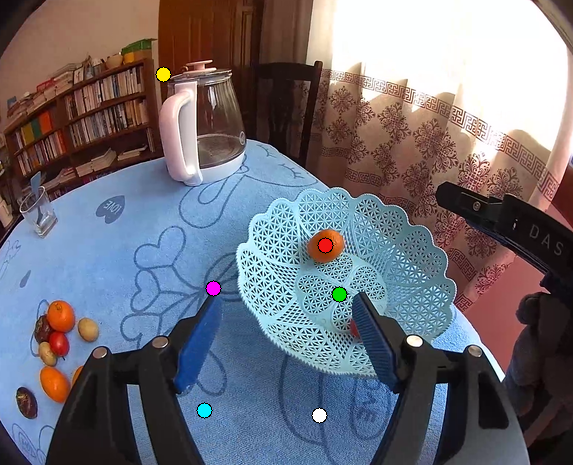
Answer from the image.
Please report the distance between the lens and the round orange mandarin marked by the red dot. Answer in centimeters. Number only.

24

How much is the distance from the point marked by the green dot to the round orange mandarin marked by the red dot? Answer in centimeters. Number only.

5

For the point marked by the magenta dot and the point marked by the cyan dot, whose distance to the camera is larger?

point marked by the magenta dot

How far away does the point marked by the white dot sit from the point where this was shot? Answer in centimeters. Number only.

14

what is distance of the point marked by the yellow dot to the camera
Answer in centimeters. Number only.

127

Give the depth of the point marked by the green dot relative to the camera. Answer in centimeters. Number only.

22

